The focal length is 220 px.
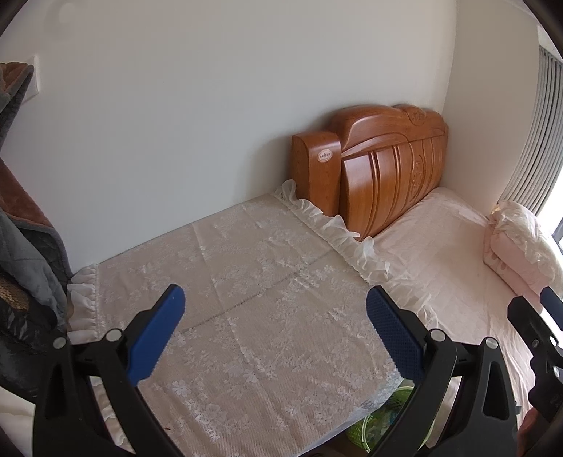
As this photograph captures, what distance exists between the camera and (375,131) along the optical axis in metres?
0.703

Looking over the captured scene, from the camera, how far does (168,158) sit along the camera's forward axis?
1.502ft

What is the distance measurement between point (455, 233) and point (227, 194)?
129.3 cm

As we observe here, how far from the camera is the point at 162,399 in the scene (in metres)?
0.253

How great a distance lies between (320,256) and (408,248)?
69.8cm

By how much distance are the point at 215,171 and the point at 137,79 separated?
315mm

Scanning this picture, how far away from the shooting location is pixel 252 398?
0.923 ft

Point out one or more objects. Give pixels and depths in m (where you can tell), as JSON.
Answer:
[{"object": "gathered frill", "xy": [337, 228], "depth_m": 0.567}, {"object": "lace cloth", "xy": [242, 282]}]

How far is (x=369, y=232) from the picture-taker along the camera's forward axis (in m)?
0.925

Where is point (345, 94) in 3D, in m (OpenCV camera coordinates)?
(0.222, -0.457, 0.644)

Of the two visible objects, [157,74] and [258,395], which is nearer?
[258,395]

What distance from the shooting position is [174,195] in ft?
1.701

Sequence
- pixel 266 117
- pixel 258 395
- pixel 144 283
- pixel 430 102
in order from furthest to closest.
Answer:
pixel 430 102 > pixel 266 117 > pixel 144 283 > pixel 258 395

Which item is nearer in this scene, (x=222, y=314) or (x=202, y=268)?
(x=222, y=314)

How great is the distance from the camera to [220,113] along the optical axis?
47.1 centimetres

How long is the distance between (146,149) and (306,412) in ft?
1.974

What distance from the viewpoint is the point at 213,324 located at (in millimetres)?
376

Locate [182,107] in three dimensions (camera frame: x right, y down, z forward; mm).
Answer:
(-217, -270, 410)
